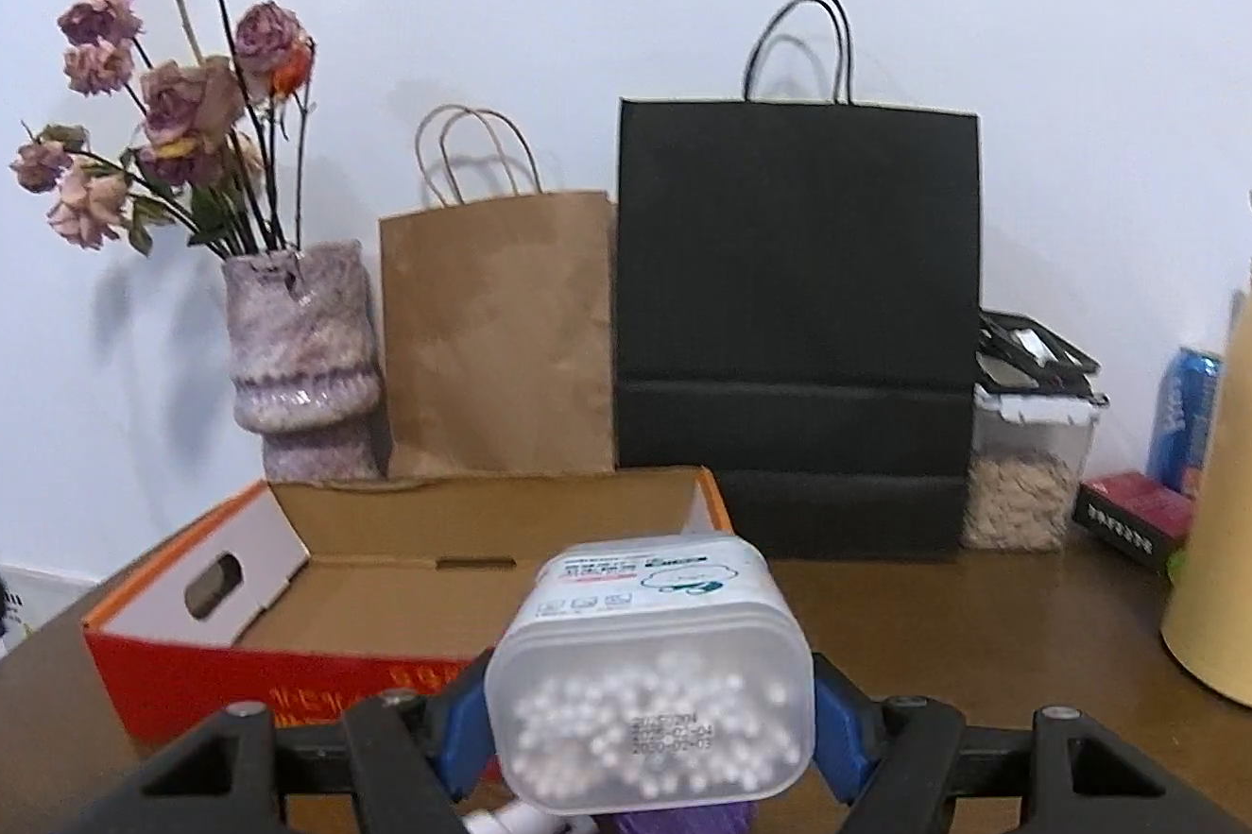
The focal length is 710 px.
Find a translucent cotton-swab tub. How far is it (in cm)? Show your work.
Pixel: (654, 678)
Opposite edges: (485, 689), (812, 660)
Apparent span = √((812 - 485)² + (689 - 660)²) = 328 px
True span ≈ 5.4 cm
Distance = focal length × true span / apparent span = 710 × 5.4 / 328 = 11.7 cm
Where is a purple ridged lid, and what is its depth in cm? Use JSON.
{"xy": [682, 829], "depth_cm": 24.2}
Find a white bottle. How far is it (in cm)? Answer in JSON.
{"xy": [526, 826], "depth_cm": 23.9}
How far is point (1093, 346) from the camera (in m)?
0.548
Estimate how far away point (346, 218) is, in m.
0.577
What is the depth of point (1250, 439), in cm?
28.5
